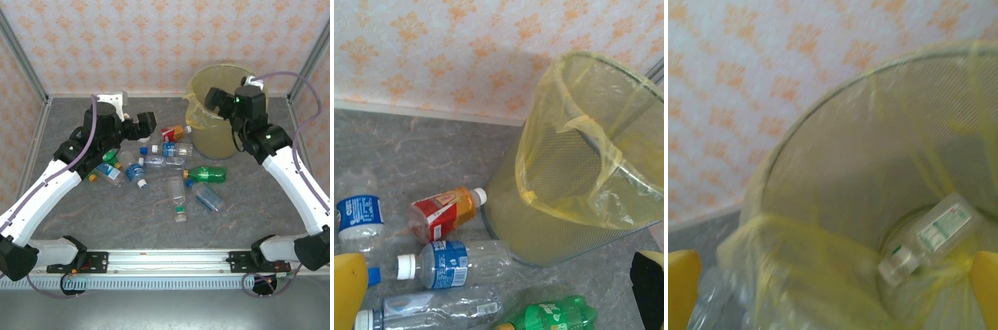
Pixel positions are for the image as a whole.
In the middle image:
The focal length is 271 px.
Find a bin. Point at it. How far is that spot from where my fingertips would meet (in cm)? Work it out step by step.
Where the fingertips would meet: pixel (496, 265), depth ≈ 9.4 cm
Bin: pixel (607, 178), depth ≈ 25.4 cm
Forward = object depth - fingertip depth = 25.4 - 9.4 = 16.0 cm
Right of the fingertips ≈ 10.6 cm
Down from the fingertips ≈ -2.2 cm
Straight-line distance = √(forward² + right² + down²) = √(16.0² + 10.6² + (-2.2)²) = 19.3 cm
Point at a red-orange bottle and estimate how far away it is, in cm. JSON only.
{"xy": [442, 213], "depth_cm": 39.3}
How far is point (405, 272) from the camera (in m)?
0.345
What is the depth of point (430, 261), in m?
0.352
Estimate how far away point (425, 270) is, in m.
0.351
